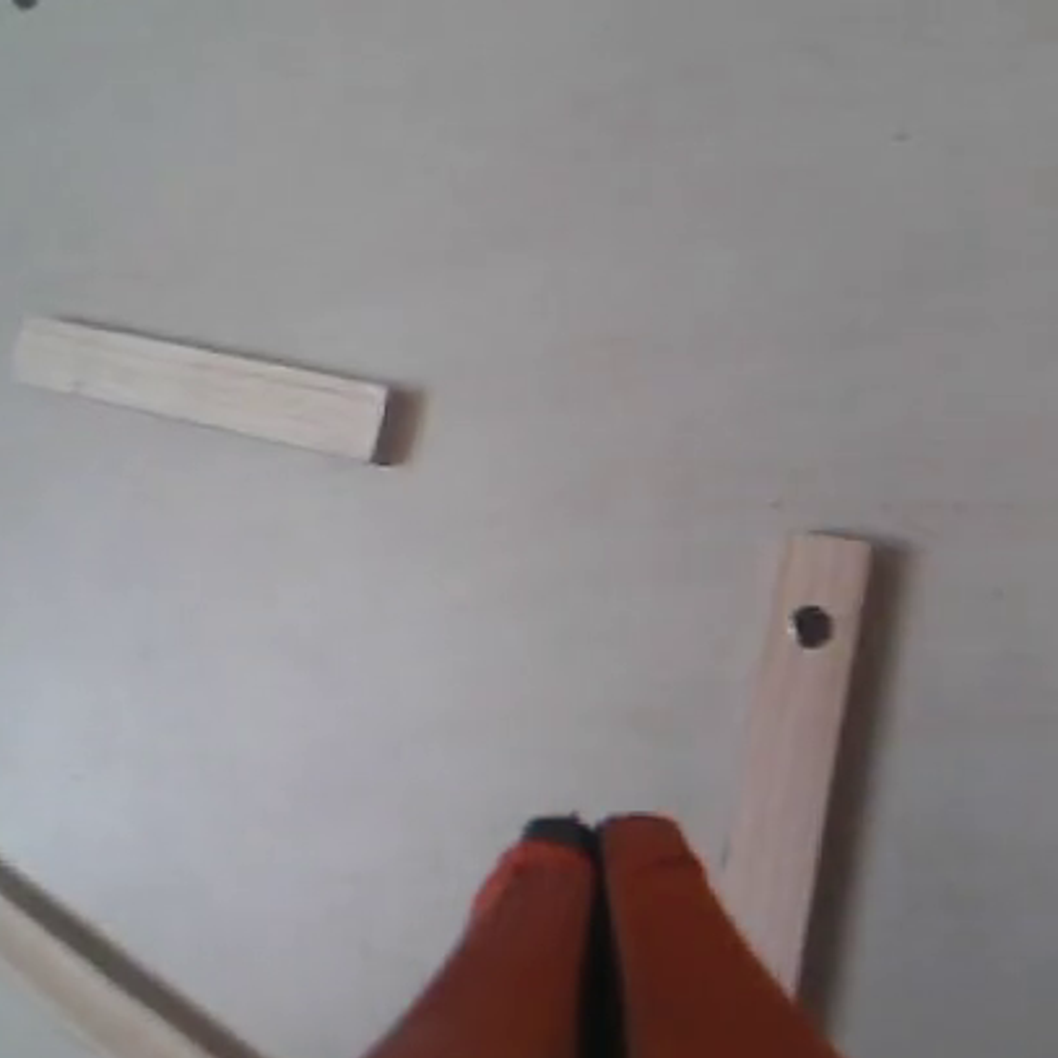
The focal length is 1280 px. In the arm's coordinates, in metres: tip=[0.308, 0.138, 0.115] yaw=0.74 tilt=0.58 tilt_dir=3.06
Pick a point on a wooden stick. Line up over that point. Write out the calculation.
Wooden stick: pixel (770, 869)
Spot straight below the gripper: (880, 778)
Offset right in the image: about -0.021 m
Offset up in the image: about -0.019 m
Image right, in the arm's axes = (cos(yaw), sin(yaw)) = (cos(0.74), sin(0.74)) = (0.738, 0.674)
Image up, in the arm's axes = (-sin(yaw), cos(yaw)) = (-0.674, 0.738)
Move = offset right * image right + offset up * image up = -0.021 * (0.738, 0.674) + (-0.019) * (-0.674, 0.738) = (-0.003, -0.028) m
Goal = tip + move = (0.308, 0.138) + (-0.003, -0.028) = (0.305, 0.110) m
Distance to move = sqrt((-0.003)^2 + (-0.028)^2) = 0.028 m
Lined up to begin with (within 0.02 m)? 0.028 >= 0.02, so no
